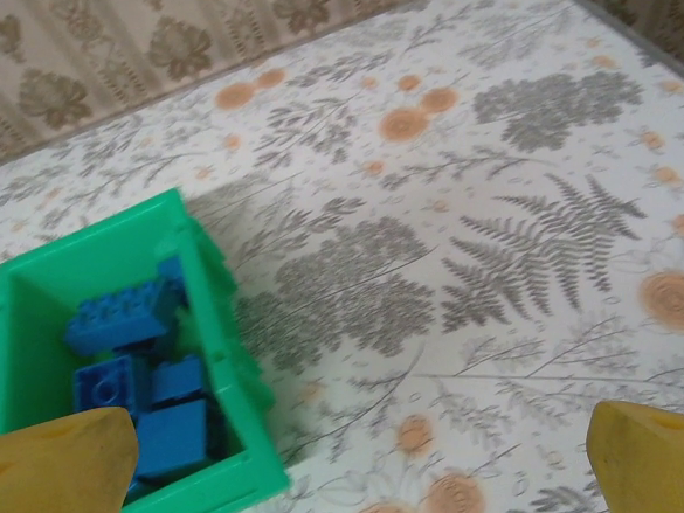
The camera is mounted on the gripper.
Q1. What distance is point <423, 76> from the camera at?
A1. 0.418 metres

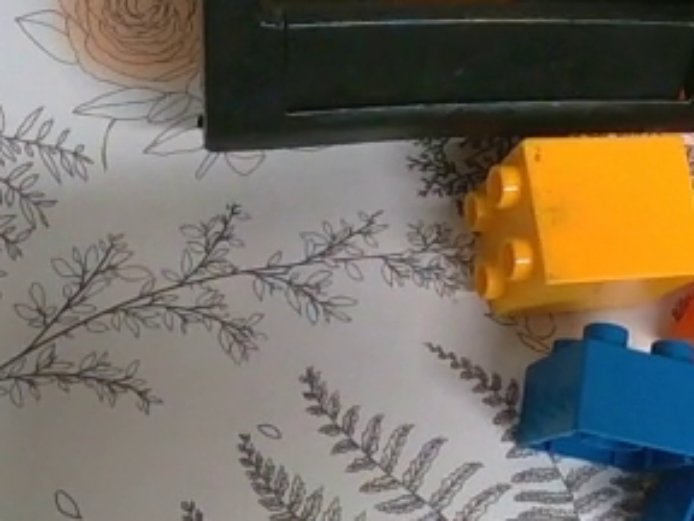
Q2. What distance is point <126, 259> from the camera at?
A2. 0.203 metres

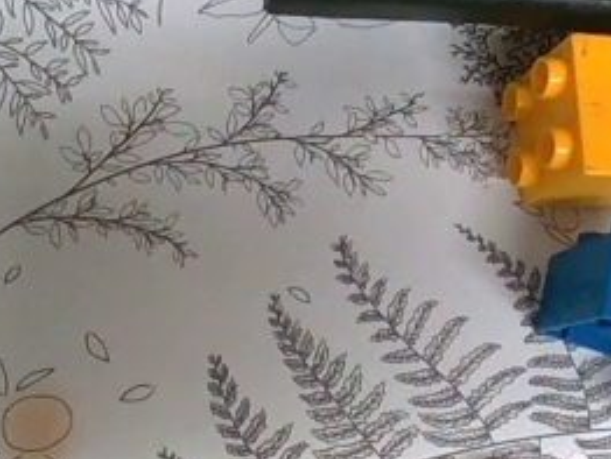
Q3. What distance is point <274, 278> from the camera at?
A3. 0.198 metres

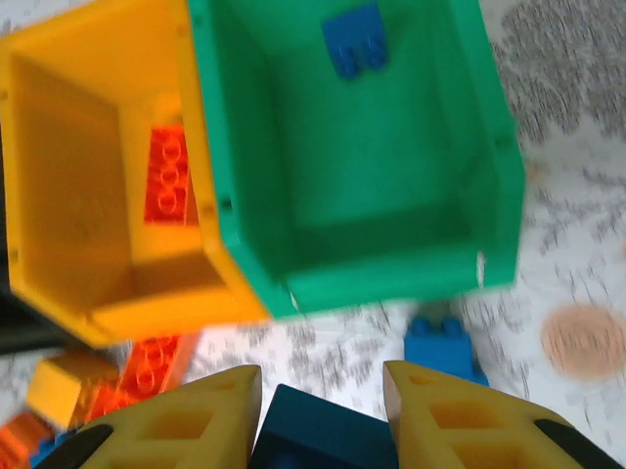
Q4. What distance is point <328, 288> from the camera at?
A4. 0.186 metres

